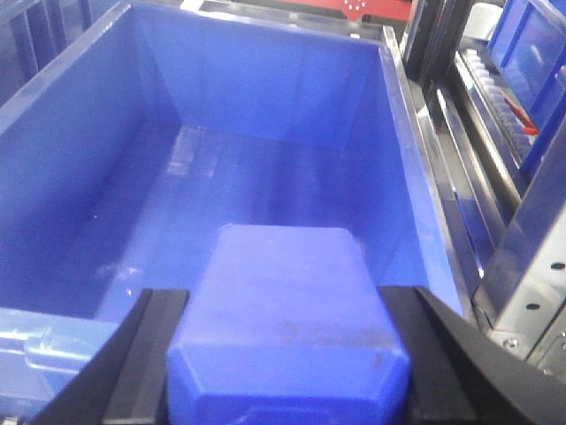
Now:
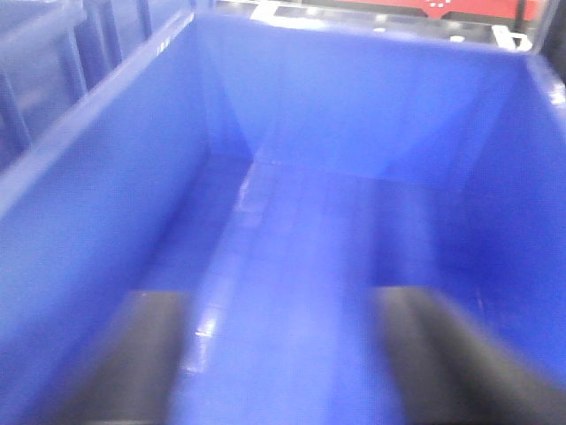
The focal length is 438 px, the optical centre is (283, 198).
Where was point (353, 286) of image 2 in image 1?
[256, 213]
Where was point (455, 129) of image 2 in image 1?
[335, 101]
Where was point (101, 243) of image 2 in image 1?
[63, 170]
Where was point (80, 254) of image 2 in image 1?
[50, 175]
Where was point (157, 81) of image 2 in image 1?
[102, 55]
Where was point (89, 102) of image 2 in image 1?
[53, 66]
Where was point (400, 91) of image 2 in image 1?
[293, 71]
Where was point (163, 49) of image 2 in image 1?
[106, 30]
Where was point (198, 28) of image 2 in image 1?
[134, 15]
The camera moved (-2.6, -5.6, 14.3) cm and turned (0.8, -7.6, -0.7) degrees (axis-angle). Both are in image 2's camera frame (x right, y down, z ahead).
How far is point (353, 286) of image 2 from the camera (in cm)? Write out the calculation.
Match in image 1: (256, 213)
Lens distortion: small
Corrected for the turn = (256, 213) rotated by (-0.8, 7.6, 0.7) degrees = (314, 219)
Parallax in y = 219 - 286 = -67 px
Pixels from centre = 219 - 198 = 21 px
Depth = (focal length × move down - pixels from centre × move ahead) / parallax = (438 × (-5.6) - 21 × 14.3) / (-67) = (-2452.8 - 300.3) / (-67) = -2753.1 / (-67) = 41.1 cm
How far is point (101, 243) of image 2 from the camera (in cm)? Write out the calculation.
Match in image 1: (63, 170)
Lens distortion: small
Corrected for the turn = (63, 170) rotated by (-0.8, 7.6, 0.7) degrees = (132, 175)
Parallax in y = 175 - 243 = -68 px
Pixels from centre = 175 - 198 = -23 px
Depth = (focal length × move down - pixels from centre × move ahead) / parallax = (438 × (-5.6) - (-23) × 14.3) / (-68) = (-2452.8 - (-328.9)) / (-68) = -2123.9 / (-68) = 31.2 cm
